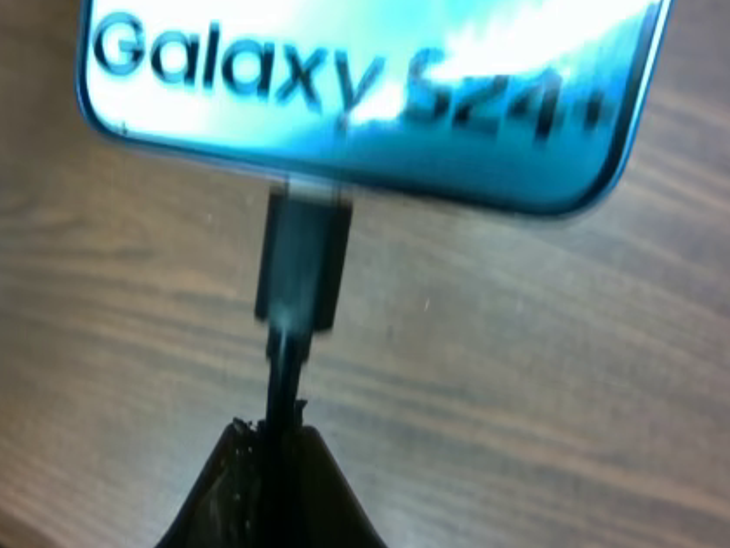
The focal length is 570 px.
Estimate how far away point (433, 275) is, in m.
0.28
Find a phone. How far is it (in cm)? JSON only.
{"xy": [414, 65], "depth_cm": 6.8}
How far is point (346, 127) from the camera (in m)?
0.07
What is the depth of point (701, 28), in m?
0.25
